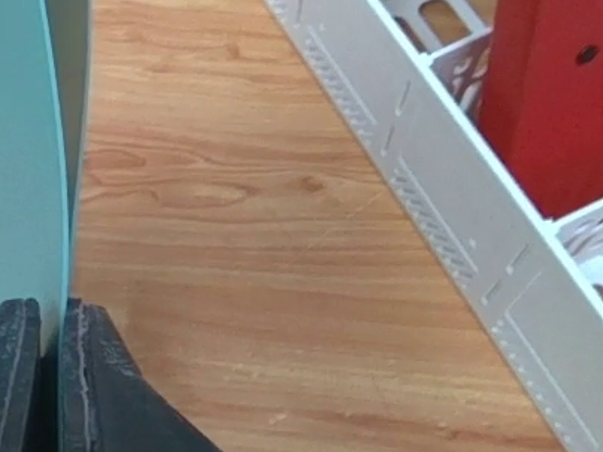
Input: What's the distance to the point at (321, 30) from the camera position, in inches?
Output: 18.4 inches
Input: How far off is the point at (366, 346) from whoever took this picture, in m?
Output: 0.444 meters
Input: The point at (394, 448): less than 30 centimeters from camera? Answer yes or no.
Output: no
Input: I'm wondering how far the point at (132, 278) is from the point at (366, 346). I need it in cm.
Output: 10.8 centimeters
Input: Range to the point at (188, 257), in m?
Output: 0.452 meters
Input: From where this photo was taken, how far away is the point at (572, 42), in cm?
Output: 36.4 centimeters
